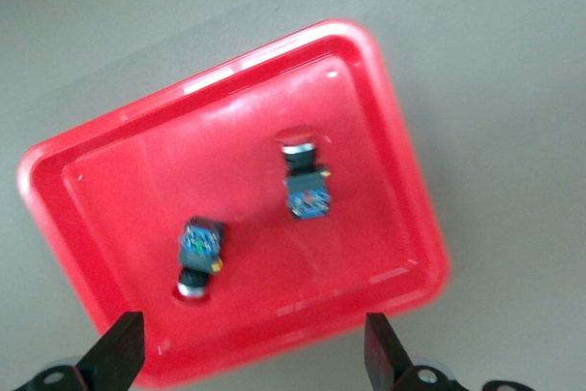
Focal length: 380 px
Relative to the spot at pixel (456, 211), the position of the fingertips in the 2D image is lower.
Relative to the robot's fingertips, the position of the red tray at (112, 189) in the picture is higher.
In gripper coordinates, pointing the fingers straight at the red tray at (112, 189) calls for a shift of 14.9 centimeters left and 3.6 centimeters up.
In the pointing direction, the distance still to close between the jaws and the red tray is 19.6 centimeters.
